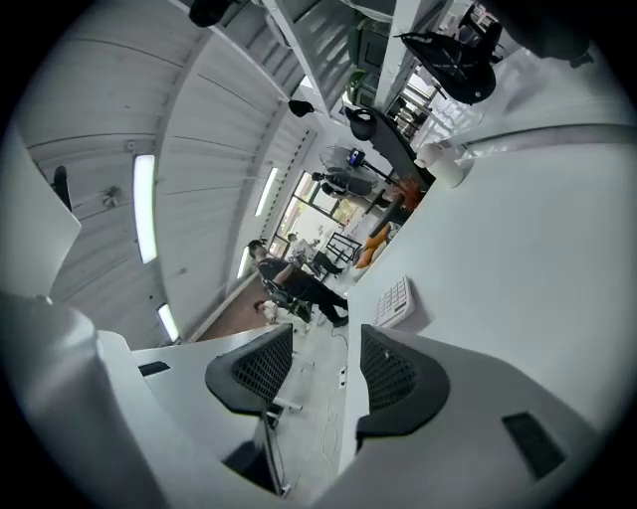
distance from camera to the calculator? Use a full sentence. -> The camera's distance to the calculator comes out to 0.30 metres.
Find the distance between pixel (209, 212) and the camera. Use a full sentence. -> From the lens, pixel (209, 212) is about 2.31 metres away.
